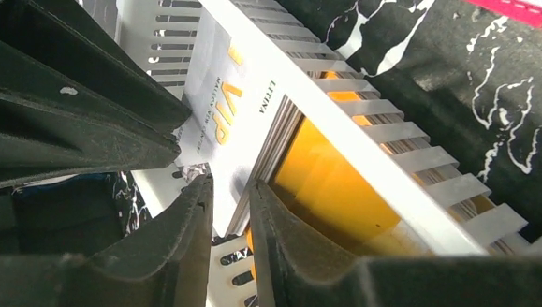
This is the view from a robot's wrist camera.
Of the surface at <139, 223> and the surface at <398, 63>, the one with the larger depth is the surface at <139, 223>.
The straight-line distance between the surface at <165, 253> and the surface at <50, 200> is thirty-one centimetres.
From where the picture was taken, the surface at <165, 253> is about eight centimetres away.
The actual distance between the surface at <398, 63> and the surface at <187, 66> is close to ten centimetres.
